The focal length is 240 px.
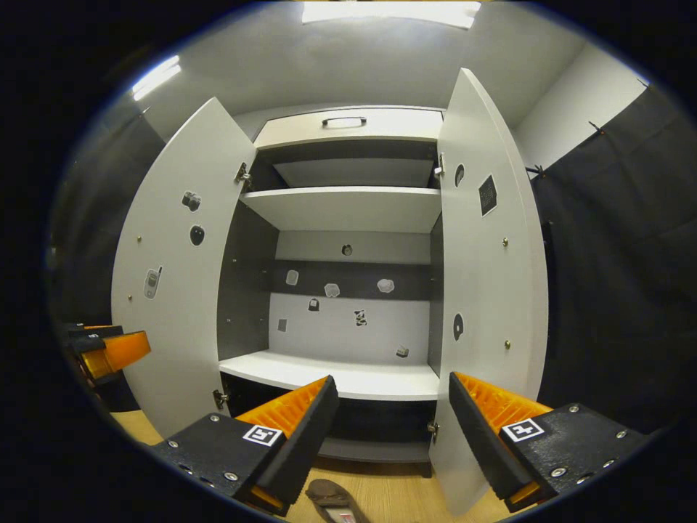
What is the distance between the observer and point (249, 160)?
0.48 meters

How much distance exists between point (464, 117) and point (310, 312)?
67.5 centimetres

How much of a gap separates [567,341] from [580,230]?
1.670 feet

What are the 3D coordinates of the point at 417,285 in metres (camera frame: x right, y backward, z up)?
(0.202, -0.654, -0.081)

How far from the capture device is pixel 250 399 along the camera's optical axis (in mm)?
506

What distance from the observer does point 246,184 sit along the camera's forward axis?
497mm

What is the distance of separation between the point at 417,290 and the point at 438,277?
0.368 feet

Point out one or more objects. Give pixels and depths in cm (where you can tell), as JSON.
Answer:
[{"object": "pale wooden floor", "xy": [395, 494]}, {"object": "tall white two-door shoe cabinet", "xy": [351, 290], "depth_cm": 68.4}]

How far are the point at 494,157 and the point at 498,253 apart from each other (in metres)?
0.12

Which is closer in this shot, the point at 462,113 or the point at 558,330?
the point at 462,113

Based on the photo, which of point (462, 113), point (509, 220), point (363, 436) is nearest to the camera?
point (509, 220)

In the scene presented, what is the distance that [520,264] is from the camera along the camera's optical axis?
0.15 metres

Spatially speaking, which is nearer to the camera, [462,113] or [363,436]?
[462,113]

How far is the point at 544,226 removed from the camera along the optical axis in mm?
760

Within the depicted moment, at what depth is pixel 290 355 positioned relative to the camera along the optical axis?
63.7cm

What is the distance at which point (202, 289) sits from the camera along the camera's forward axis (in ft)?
1.26

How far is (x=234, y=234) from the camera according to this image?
0.49 metres

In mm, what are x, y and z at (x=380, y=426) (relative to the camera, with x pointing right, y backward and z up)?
(59, -467, -500)
